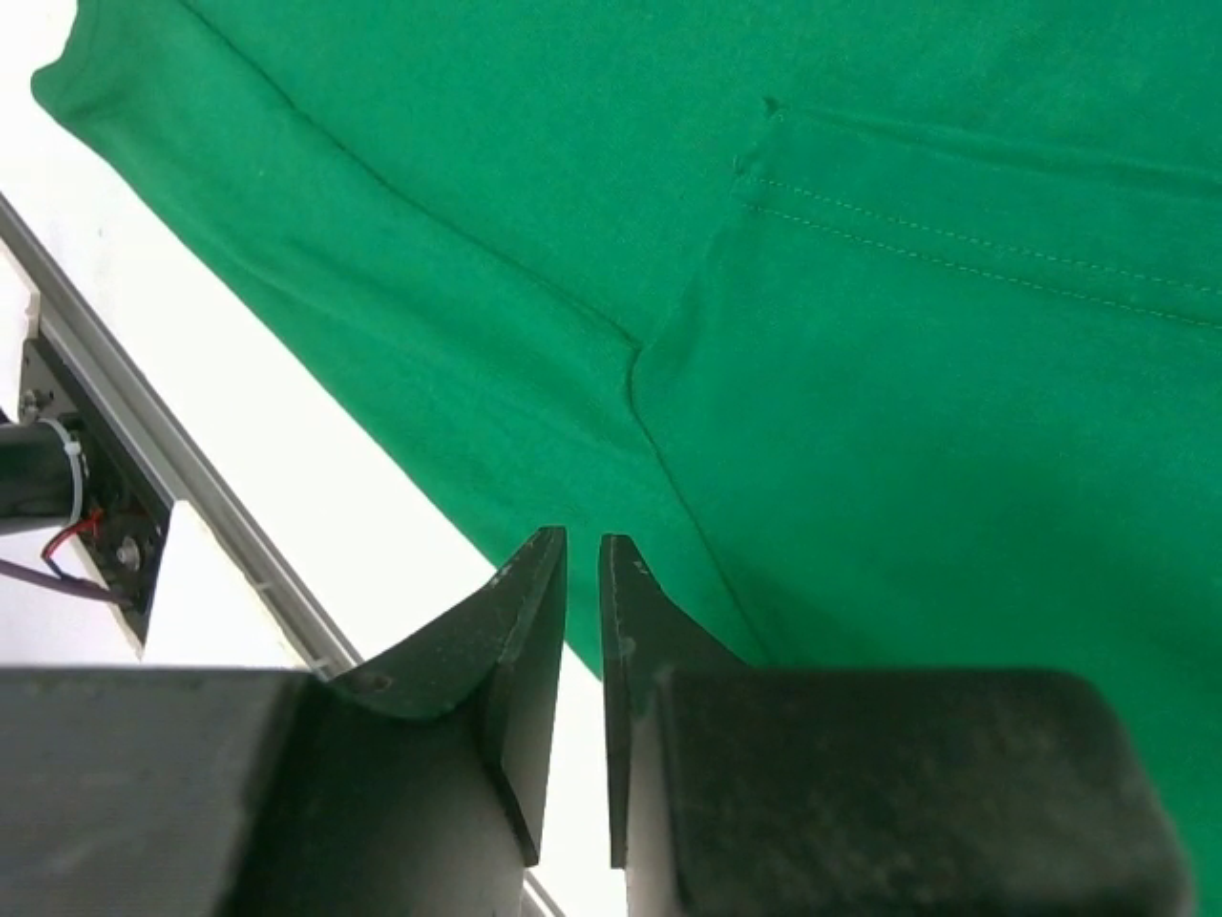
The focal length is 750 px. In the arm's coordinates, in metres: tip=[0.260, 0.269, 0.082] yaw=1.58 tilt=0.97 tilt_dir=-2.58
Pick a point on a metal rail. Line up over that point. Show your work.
Metal rail: at (182, 469)
Where the gripper would land: (733, 511)
Error right in the picture ≈ -0.326 m
Error up in the picture ≈ -0.012 m (measured in the arm's xy plane; from this camera angle, the point appears above the landing spot)
Picture right, in the arm's axes = (cos(yaw), sin(yaw)) = (cos(1.58), sin(1.58)) = (-0.009, 1.000)
Picture up, in the arm's axes = (-sin(yaw), cos(yaw)) = (-1.000, -0.009)
Move = error right × picture right + error up × picture up = -0.326 × (-0.009, 1.000) + (-0.012) × (-1.000, -0.009) = (0.015, -0.326) m
Target = tip + move = (0.260, 0.269) + (0.015, -0.326) = (0.275, -0.057) m
Distance to move = √(0.015² + (-0.326)²) = 0.326 m
Lined up to begin with (within 0.02 m)? 0.326 ≥ 0.02, so no
